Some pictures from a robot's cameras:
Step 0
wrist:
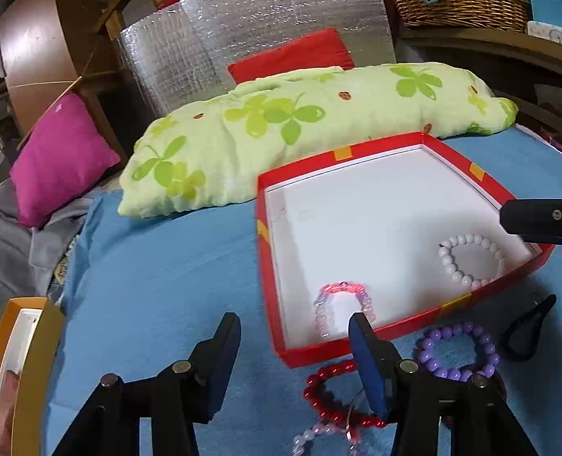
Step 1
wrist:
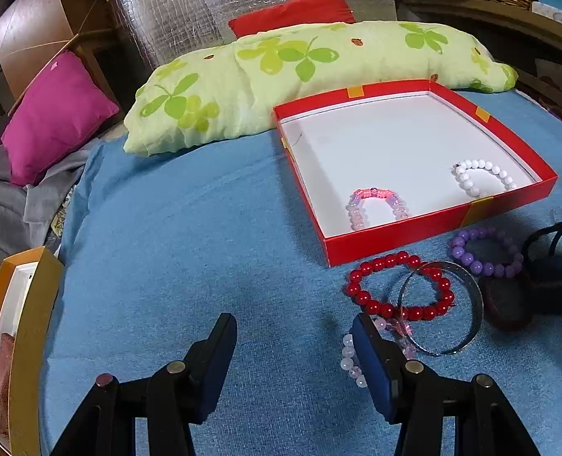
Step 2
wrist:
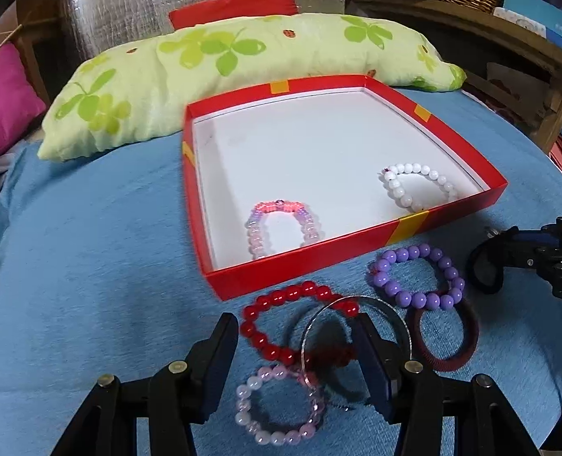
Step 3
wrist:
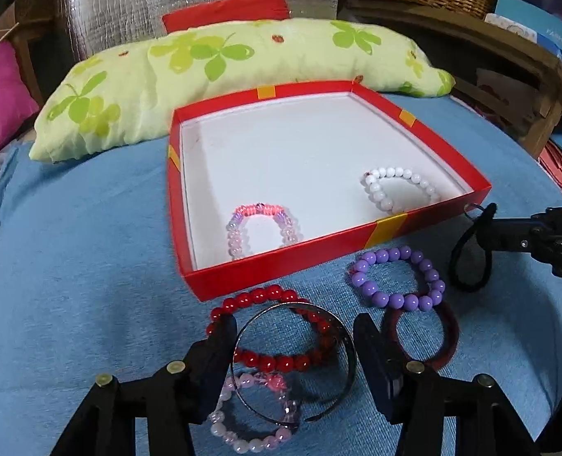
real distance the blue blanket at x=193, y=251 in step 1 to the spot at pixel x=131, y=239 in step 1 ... 0.116 m.
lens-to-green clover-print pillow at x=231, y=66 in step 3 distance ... 0.296 m.
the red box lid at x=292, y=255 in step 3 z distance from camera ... 0.139 m.
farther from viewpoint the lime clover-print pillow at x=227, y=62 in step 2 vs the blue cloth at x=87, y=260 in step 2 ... The lime clover-print pillow.
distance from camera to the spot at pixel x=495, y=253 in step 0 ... 0.168 m.
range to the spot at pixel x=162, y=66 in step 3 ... 0.276 m.
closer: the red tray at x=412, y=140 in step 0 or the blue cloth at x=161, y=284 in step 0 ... The blue cloth.
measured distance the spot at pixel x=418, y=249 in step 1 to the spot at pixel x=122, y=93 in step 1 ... 1.003 m.
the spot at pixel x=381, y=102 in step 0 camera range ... 0.333 m.
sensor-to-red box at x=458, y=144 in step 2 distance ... 0.213 m.
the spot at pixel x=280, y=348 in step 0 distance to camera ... 0.161 m.
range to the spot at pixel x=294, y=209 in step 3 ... 0.189 m.
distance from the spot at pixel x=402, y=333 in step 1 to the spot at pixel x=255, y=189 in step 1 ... 0.198 m.
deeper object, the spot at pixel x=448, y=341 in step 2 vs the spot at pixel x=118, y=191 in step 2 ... The spot at pixel x=118, y=191 in step 2.
